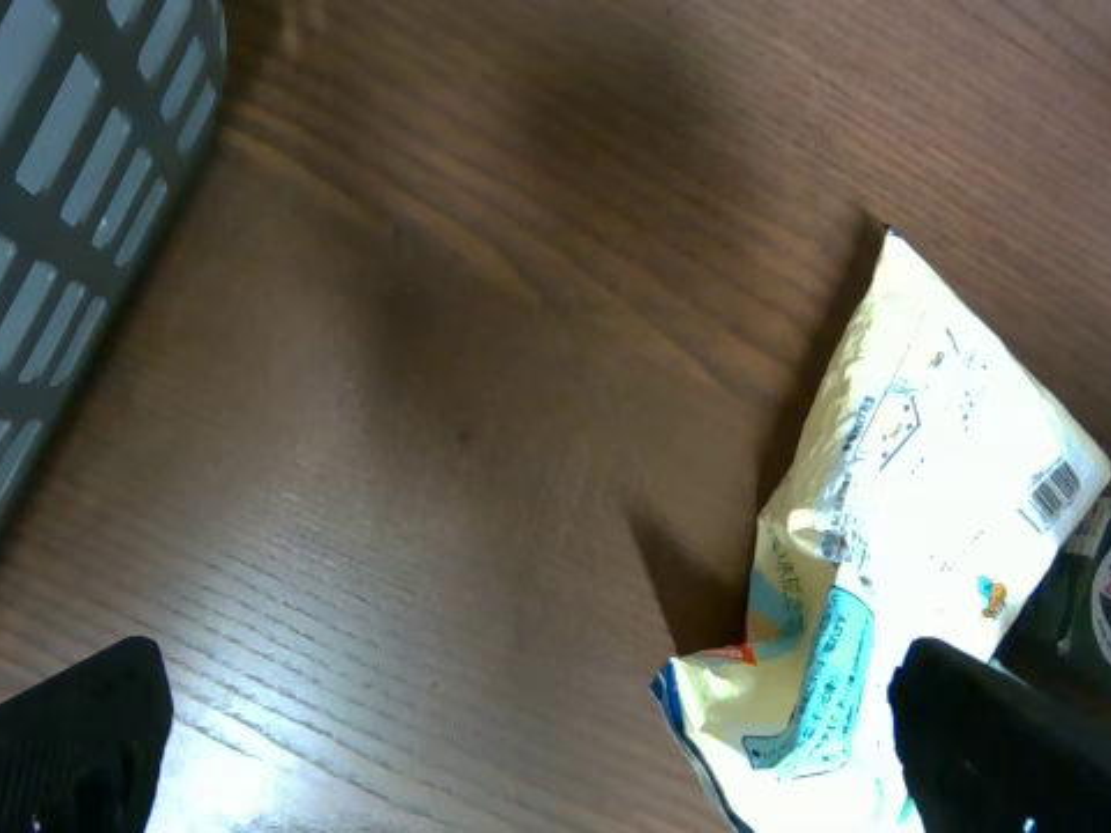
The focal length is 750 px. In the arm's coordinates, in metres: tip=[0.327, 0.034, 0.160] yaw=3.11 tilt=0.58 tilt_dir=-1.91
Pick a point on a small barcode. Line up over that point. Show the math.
Small barcode: at (1056, 489)
Spot straight below the gripper: (425, 557)
Gap right in the picture: about 0.218 m
Gap up in the picture: about 0.025 m
Picture right, in the arm's axes = (cos(yaw), sin(yaw)) = (cos(3.11), sin(3.11)) = (-1.000, 0.032)
Picture up, in the arm's axes = (-sin(yaw), cos(yaw)) = (-0.032, -1.000)
Move = gap right * picture right + gap up * picture up = 0.218 * (-1.000, 0.032) + 0.025 * (-0.032, -1.000) = (-0.219, -0.018) m
Target = tip + move = (0.327, 0.034) + (-0.219, -0.018) = (0.108, 0.016) m
Distance to move = sqrt((-0.219)^2 + (-0.018)^2) = 0.220 m
Lined up already (within 0.02 m)? 0.220 >= 0.02, so no
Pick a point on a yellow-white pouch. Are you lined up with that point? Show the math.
Yellow-white pouch: at (947, 475)
Spot straight below the gripper: (425, 557)
Gap right in the picture: about 0.168 m
Gap up in the picture: about 0.029 m
Picture right, in the arm's axes = (cos(yaw), sin(yaw)) = (cos(3.11), sin(3.11)) = (-1.000, 0.032)
Picture up, in the arm's axes = (-sin(yaw), cos(yaw)) = (-0.032, -1.000)
Move = gap right * picture right + gap up * picture up = 0.168 * (-1.000, 0.032) + 0.029 * (-0.032, -1.000) = (-0.169, -0.024) m
Target = tip + move = (0.327, 0.034) + (-0.169, -0.024) = (0.158, 0.010) m
Distance to move = sqrt((-0.169)^2 + (-0.024)^2) = 0.171 m
Lined up (within 0.02 m)? 0.171 >= 0.02, so no
